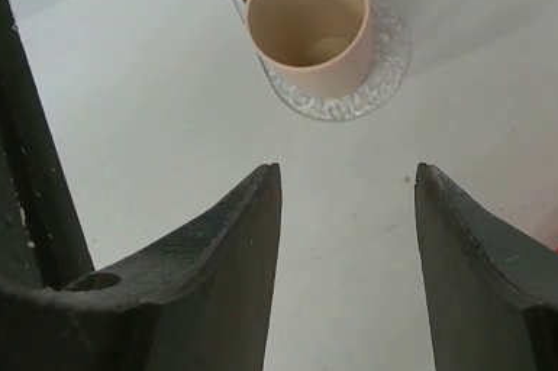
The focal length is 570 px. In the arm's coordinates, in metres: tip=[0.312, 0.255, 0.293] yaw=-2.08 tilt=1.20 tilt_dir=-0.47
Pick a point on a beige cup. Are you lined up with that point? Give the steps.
Beige cup: at (307, 10)
Spot straight below the gripper: (395, 250)
Offset right in the picture ≈ -0.054 m
Offset up in the picture ≈ 0.163 m
Picture right, in the arm's axes = (cos(yaw), sin(yaw)) = (cos(-2.08), sin(-2.08)) = (-0.487, -0.873)
Picture up, in the arm's axes = (-sin(yaw), cos(yaw)) = (0.873, -0.487)
Move = offset right * picture right + offset up * picture up = -0.054 * (-0.487, -0.873) + 0.163 * (0.873, -0.487) = (0.169, -0.032) m
Goal = tip + move = (0.312, 0.255) + (0.169, -0.032) = (0.481, 0.223) m
Distance to move = sqrt(0.169^2 + (-0.032)^2) = 0.172 m
Lined up (within 0.02 m)? 0.172 >= 0.02, so no
